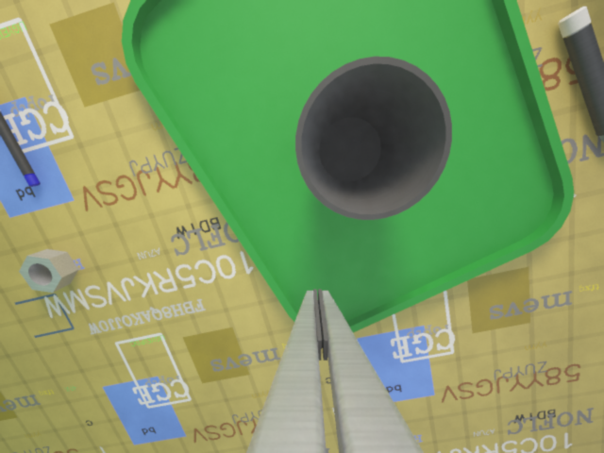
* **the spot at pixel (193, 332) distance from viewpoint:** 9.7 inches
* **depth at the cup near (374, 138):** 7.5 inches
* **shallower of the pen near (17, 153) and the marker near (586, 63):** The marker
* **sensor-to-nut near (42, 276) distance:** 8.9 inches
* **farther from viewpoint the tray near (258, 94) vs the spot at pixel (455, 364):** The spot at pixel (455, 364)
